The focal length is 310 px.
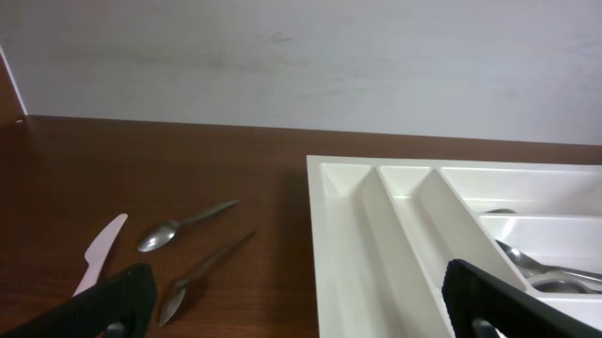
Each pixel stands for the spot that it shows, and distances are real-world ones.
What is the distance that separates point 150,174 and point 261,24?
30.8cm

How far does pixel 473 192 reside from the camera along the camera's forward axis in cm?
42.7

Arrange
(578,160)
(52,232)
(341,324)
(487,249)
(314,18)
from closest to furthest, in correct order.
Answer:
(341,324)
(487,249)
(52,232)
(314,18)
(578,160)

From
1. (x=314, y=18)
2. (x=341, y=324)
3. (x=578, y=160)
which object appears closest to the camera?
(x=341, y=324)

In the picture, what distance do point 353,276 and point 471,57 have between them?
46.6 cm

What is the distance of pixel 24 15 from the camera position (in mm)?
521

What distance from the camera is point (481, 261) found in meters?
0.299

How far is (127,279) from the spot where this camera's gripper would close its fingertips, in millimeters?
48

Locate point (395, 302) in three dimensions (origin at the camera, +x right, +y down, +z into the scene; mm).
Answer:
(89, 128, 291)

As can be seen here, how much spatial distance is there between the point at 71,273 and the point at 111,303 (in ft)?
0.946

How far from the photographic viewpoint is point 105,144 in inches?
20.52

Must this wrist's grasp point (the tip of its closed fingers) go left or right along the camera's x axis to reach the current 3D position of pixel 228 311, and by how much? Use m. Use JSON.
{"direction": "left", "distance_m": 0.065}

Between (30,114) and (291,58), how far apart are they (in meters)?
0.537

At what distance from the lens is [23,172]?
43.6 centimetres

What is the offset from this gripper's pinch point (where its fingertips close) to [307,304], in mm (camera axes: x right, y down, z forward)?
(5, 90, 184)

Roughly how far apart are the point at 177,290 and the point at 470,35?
592mm

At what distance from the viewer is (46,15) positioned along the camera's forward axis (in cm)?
51.9

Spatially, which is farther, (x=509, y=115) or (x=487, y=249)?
(x=509, y=115)

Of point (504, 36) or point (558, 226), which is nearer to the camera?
point (558, 226)

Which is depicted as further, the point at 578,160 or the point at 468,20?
the point at 578,160

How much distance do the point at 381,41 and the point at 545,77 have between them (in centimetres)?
32.1

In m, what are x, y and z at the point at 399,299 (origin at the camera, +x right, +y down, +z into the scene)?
(0.093, 0.124, 0.292)

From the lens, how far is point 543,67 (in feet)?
1.821

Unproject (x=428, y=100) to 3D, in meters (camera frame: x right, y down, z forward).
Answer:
(0.244, -0.133, 0.588)

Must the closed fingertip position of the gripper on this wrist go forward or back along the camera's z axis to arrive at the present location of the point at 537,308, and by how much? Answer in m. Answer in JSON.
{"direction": "back", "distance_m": 0.033}

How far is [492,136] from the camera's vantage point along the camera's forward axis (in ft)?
2.052

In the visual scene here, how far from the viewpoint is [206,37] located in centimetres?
53.3
